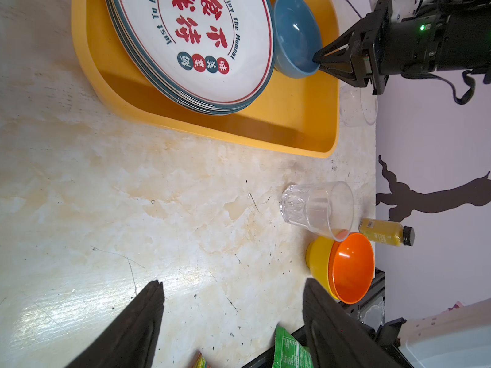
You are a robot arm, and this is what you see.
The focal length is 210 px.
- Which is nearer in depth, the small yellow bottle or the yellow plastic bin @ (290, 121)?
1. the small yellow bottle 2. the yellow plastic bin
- 2
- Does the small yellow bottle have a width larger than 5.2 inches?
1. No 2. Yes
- 1
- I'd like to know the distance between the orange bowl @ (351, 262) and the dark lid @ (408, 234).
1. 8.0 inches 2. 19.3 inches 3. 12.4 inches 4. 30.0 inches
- 1
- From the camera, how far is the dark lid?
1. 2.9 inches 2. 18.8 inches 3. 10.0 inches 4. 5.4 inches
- 2
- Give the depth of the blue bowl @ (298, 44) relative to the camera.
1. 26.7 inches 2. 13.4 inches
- 2
